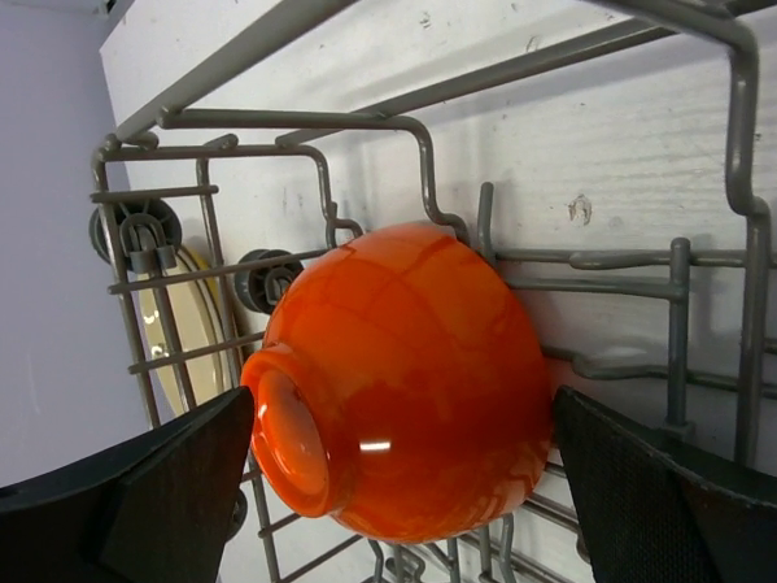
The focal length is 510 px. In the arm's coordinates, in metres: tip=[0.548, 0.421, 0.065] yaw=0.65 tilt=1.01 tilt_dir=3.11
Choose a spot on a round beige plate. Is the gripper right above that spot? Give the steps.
Round beige plate: pixel (193, 305)
Spot straight below the gripper: (400, 381)
Gap right in the picture ≈ -0.256 m
Gap up in the picture ≈ -0.039 m, after correcting for the viewing angle (in raw pixels, the point is above the landing spot)
Picture right, in the arm's axes = (cos(yaw), sin(yaw)) = (cos(0.65), sin(0.65)) = (0.796, 0.605)
Picture up, in the arm's axes = (-sin(yaw), cos(yaw)) = (-0.605, 0.796)
Move = gap right × picture right + gap up × picture up = -0.256 × (0.796, 0.605) + (-0.039) × (-0.605, 0.796) = (-0.180, -0.186) m
Goal = tip + move = (0.548, 0.421) + (-0.180, -0.186) = (0.368, 0.235) m
Length of the move = √((-0.180)² + (-0.186)²) = 0.259 m
Lined up (within 0.02 m)? 0.259 ≥ 0.02, so no
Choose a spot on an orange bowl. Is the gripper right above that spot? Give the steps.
Orange bowl: pixel (398, 382)
Spot straight below the gripper: (400, 381)
Gap right in the picture ≈ 0.017 m
Gap up in the picture ≈ 0.009 m
Picture right, in the arm's axes = (cos(yaw), sin(yaw)) = (cos(0.65), sin(0.65)) = (0.796, 0.605)
Picture up, in the arm's axes = (-sin(yaw), cos(yaw)) = (-0.605, 0.796)
Move = gap right × picture right + gap up × picture up = 0.017 × (0.796, 0.605) + 0.009 × (-0.605, 0.796) = (0.008, 0.017) m
Goal = tip + move = (0.548, 0.421) + (0.008, 0.017) = (0.556, 0.438) m
Length of the move = √(0.008² + 0.017²) = 0.019 m
Lined up (within 0.02 m)? 0.019 < 0.02, so yes
